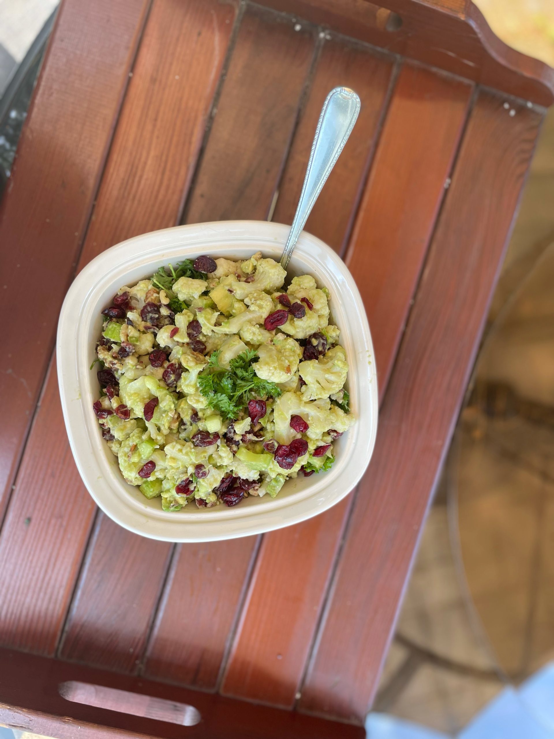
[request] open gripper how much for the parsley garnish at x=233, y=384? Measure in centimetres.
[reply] 4.8 centimetres
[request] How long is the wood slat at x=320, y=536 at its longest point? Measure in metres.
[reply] 0.526 metres
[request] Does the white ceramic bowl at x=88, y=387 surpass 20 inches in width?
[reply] no
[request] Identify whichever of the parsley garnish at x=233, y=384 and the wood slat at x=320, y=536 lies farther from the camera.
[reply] the wood slat
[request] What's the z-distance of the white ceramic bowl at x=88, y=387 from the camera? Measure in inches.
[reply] 17.9 inches
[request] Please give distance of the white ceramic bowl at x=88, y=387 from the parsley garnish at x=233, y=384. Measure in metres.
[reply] 0.096 metres
